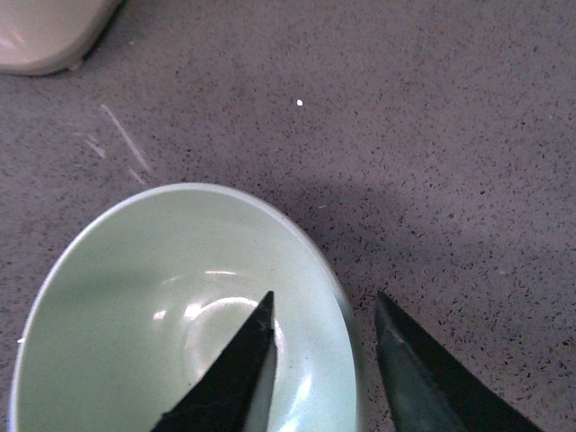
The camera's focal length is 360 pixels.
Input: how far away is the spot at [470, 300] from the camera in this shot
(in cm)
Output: approx. 17.3 cm
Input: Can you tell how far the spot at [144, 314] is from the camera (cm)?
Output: approx. 16.1 cm
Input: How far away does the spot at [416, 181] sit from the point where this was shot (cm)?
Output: approx. 19.7 cm
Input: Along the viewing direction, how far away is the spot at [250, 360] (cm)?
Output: approx. 7.2 cm
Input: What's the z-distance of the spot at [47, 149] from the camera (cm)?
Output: approx. 22.5 cm
